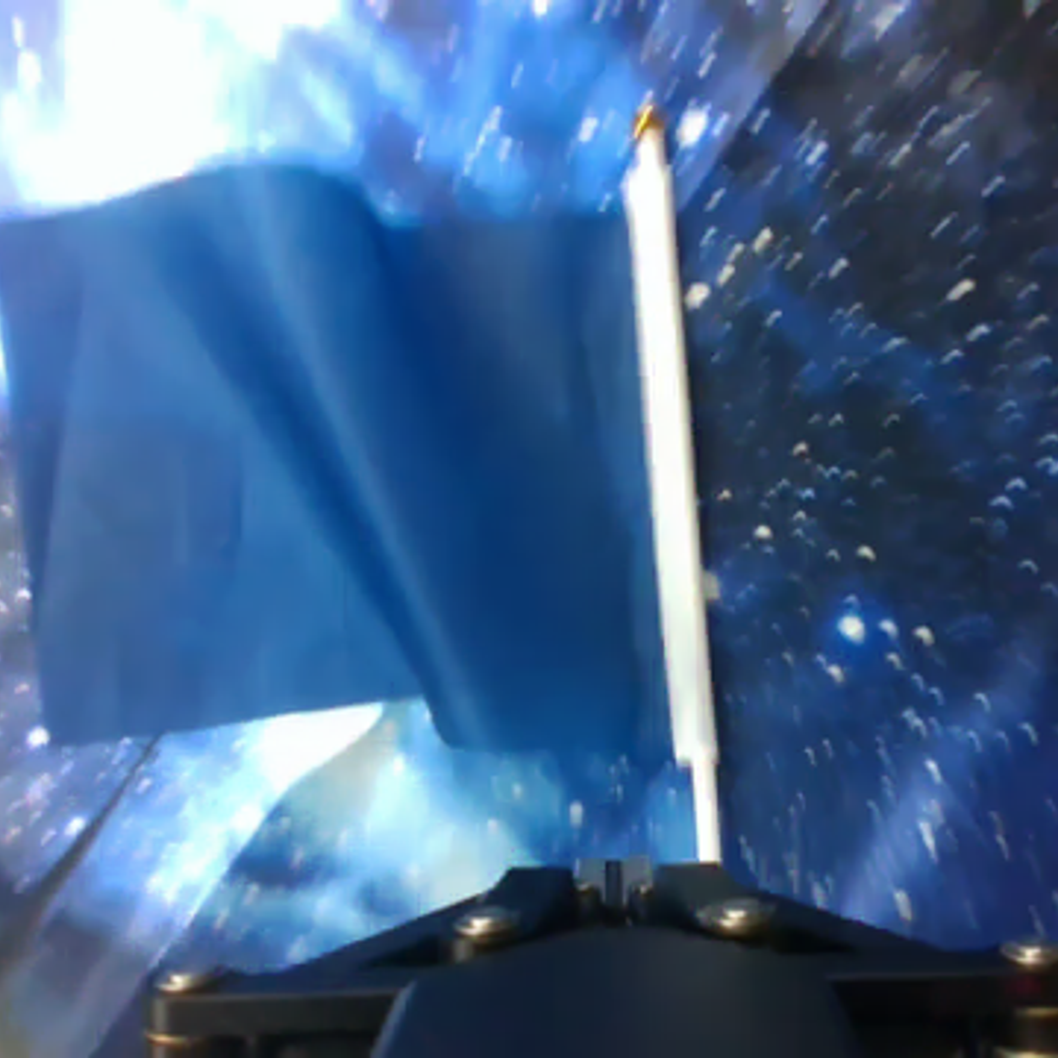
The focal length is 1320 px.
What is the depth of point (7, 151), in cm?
34.2
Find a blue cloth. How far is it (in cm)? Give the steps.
Location: (324, 386)
Endpoints: (21, 493), (642, 443)
Span in the image = √((642 - 21)² + (493 - 443)²) = 623 px
Physical span ≈ 15.7 cm
Distance from the camera = focal length × physical span / span in the image = 1320 × 15.7 / 623 = 33.3 cm
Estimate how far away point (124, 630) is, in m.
0.333
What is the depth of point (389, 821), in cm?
32.7
